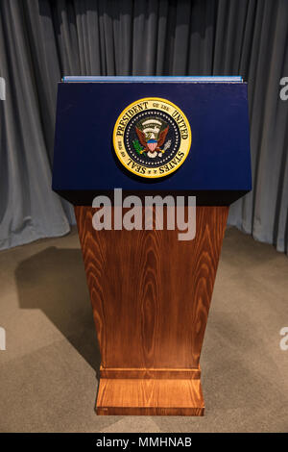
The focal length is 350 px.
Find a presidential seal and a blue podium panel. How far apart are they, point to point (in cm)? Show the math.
Presidential seal: at (152, 138), depth ≈ 139.9 cm
Blue podium panel: at (201, 163), depth ≈ 139.0 cm
Gap in the image plane ≈ 22.3 cm
Depth gap = 139.9 − 139.0 = 0.9 cm
Total distance = √(gap in the image plane² + depth gap²) = √(22.3² + 0.9²) = 22.3 cm
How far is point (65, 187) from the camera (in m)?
1.39
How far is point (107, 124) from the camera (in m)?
1.39
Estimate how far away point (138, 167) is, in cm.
139.7
